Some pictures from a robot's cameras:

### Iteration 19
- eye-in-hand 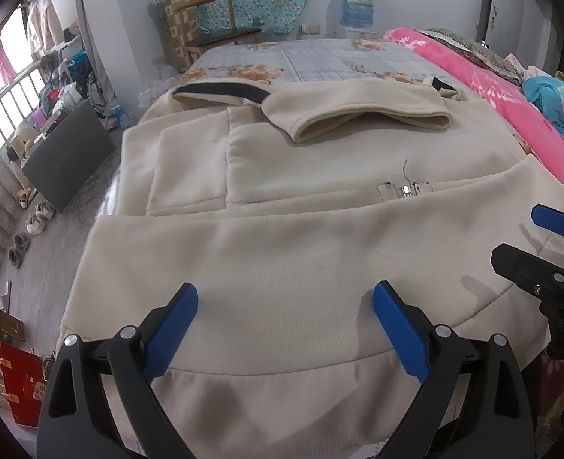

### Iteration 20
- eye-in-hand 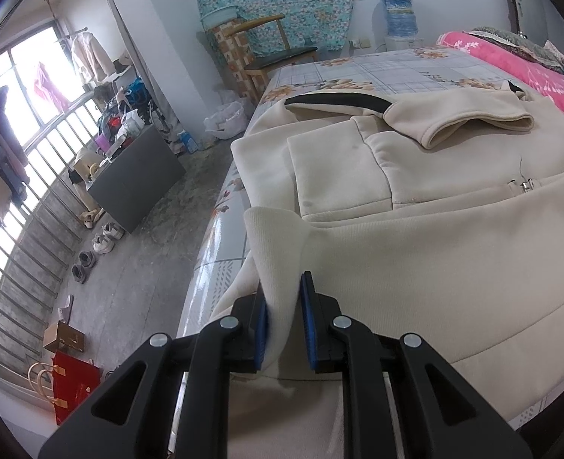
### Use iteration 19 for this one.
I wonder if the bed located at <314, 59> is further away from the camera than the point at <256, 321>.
Yep

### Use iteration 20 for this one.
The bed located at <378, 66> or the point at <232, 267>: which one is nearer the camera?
The point at <232, 267>

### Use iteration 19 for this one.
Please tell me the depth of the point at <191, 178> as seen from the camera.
15.8 cm

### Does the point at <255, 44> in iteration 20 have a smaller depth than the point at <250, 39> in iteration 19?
Nope

